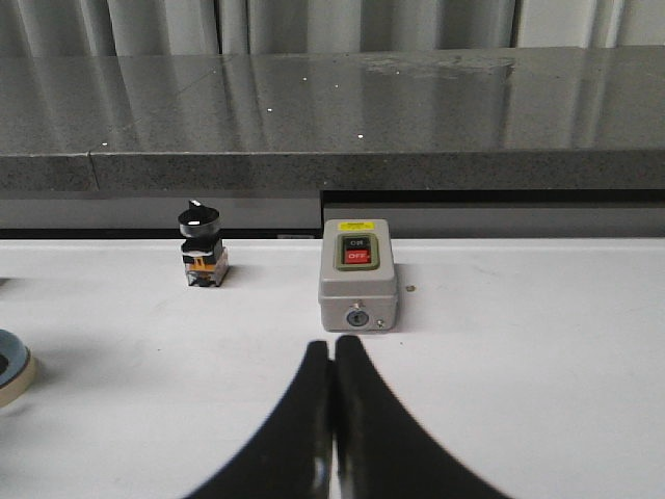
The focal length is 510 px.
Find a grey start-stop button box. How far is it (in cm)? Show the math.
Position in the image: (356, 280)
Opposite edges: (320, 274), (395, 274)
Span in the image = 395 - 320 = 75 px
True span ≈ 5.5 cm
Depth = focal length * true span / span in the image = 510 * 5.5 / 75 = 37.4 cm
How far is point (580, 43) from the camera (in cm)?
99.3
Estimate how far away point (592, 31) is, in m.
0.980
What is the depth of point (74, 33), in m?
1.078
